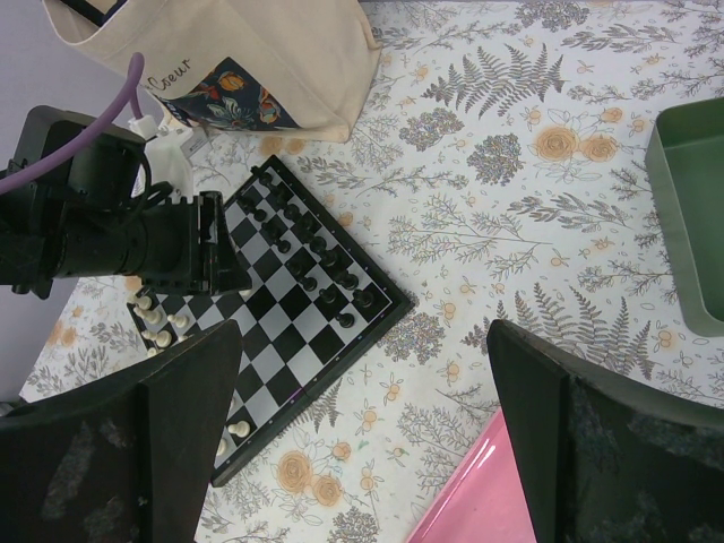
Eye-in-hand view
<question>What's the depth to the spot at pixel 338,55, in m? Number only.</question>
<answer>0.502</answer>
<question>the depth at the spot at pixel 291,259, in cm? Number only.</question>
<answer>50.7</answer>
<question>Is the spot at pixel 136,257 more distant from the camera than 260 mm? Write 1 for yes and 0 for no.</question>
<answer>1</answer>
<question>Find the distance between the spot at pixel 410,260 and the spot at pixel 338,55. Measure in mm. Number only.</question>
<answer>249</answer>
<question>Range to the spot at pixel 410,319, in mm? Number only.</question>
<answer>450</answer>
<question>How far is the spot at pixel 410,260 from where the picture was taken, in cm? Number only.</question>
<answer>47.0</answer>
